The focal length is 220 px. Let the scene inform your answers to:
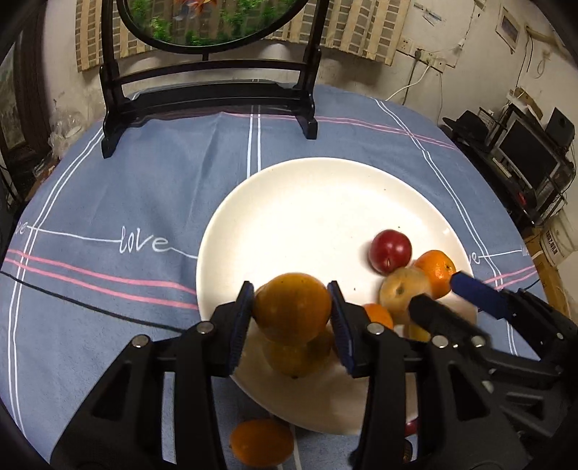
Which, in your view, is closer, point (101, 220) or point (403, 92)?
point (101, 220)

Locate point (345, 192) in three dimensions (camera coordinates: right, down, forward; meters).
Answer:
(0.062, -0.040, 0.234)

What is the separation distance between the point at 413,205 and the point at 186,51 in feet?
1.25

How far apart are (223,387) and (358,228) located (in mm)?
185

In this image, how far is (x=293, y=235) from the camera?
199 millimetres

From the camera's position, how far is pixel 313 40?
0.26m

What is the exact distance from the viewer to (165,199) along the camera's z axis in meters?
0.20

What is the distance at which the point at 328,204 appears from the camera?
225 mm

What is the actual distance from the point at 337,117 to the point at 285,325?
0.39 m

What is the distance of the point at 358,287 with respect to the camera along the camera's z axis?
0.585 ft

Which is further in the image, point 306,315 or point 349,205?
point 349,205

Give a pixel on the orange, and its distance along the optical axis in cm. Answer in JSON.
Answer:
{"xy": [292, 307], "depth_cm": 9.0}

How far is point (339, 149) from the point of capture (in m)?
0.31

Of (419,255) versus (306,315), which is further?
(419,255)

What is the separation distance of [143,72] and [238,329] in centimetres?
38.6

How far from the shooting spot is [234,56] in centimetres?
70.5

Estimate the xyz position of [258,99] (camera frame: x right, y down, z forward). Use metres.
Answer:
(-0.050, -0.217, 0.325)

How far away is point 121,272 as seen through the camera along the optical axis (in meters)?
0.15

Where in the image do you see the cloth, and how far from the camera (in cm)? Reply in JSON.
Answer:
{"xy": [108, 203], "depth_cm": 19.4}
